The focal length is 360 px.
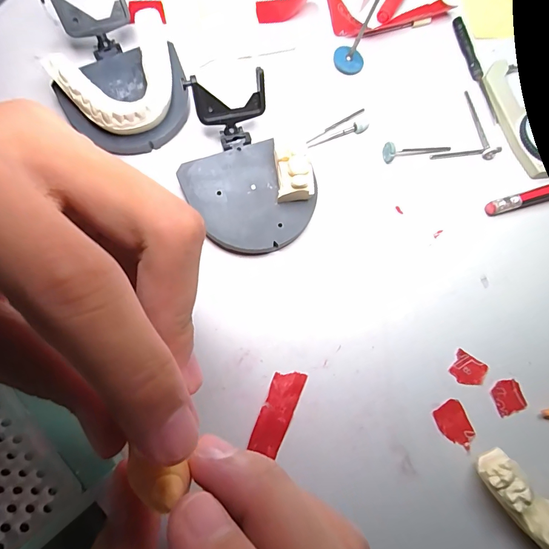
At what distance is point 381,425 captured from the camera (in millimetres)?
178

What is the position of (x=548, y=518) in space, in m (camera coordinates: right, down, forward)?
(0.113, 0.101, 0.149)

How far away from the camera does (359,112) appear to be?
220 millimetres

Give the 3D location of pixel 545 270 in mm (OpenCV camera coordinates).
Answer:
(150, -2, 199)

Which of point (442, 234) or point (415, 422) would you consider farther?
point (442, 234)

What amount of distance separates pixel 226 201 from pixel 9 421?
142mm

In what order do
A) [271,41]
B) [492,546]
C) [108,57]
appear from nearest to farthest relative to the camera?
[492,546]
[108,57]
[271,41]

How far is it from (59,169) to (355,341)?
149 mm

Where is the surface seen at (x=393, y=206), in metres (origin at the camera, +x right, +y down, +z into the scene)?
(0.068, -0.039, 0.206)

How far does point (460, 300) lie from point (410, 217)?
0.173 feet

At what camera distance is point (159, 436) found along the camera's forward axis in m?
0.081

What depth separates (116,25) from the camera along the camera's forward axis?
0.705 feet

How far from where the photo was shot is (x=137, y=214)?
9.5cm

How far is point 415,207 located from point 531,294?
3.08 inches

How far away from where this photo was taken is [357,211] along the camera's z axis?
20.7 cm

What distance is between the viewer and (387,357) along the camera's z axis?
0.610 ft

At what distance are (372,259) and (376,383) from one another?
0.066 m

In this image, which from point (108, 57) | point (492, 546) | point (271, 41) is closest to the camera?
point (492, 546)

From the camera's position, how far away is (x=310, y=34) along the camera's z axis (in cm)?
23.3

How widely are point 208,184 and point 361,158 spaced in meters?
0.092

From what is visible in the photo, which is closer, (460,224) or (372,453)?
(372,453)

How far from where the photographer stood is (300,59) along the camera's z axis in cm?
22.9
